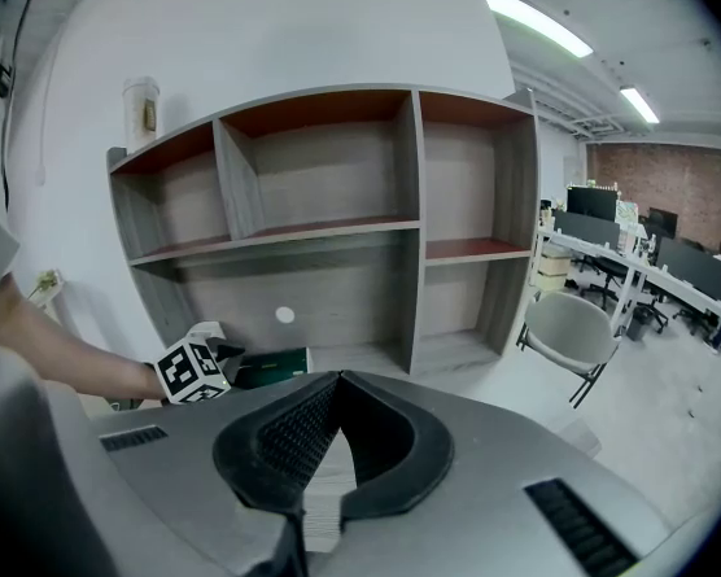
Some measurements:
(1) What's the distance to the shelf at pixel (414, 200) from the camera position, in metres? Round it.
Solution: Depth: 0.30 metres.
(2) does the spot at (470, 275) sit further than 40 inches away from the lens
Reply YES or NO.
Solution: NO.
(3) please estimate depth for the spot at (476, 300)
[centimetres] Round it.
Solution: I'd say 52 centimetres.
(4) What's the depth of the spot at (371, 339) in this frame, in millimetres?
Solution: The spot at (371, 339) sits about 548 millimetres away.
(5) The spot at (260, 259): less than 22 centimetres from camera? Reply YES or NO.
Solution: NO.
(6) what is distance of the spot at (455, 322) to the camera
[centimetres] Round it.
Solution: It's 55 centimetres away.
